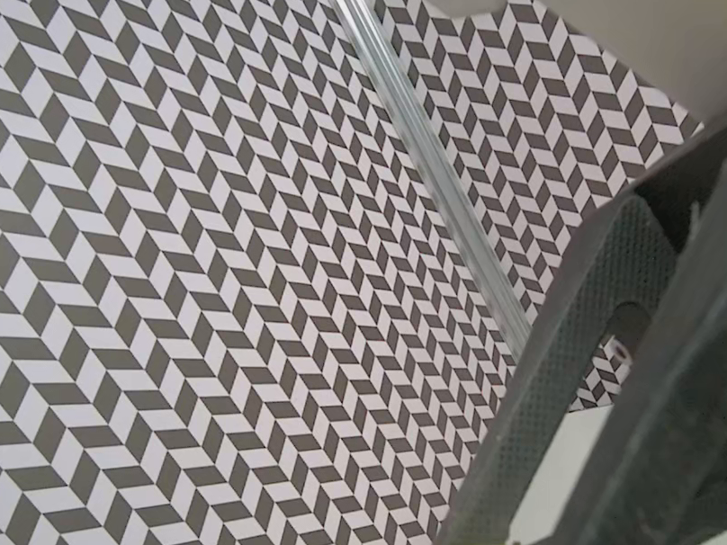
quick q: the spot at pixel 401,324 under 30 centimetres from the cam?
nope
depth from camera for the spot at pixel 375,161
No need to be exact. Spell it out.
seventy-nine centimetres
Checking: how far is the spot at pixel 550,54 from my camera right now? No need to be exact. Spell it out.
seventy centimetres
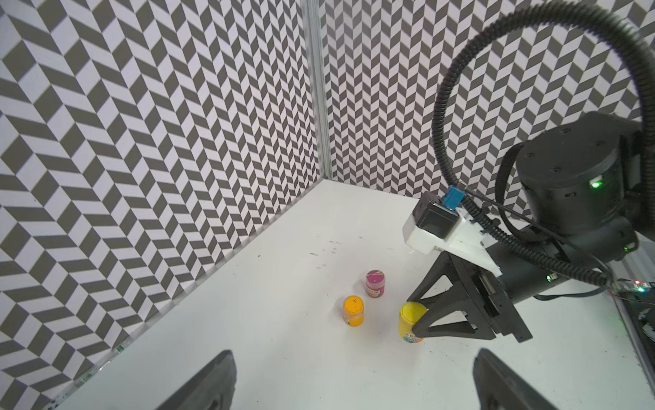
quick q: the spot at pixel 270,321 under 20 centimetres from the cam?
nope
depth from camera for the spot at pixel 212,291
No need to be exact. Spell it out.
forty-seven centimetres
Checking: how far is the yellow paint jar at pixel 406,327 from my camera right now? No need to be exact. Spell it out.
twenty-seven centimetres
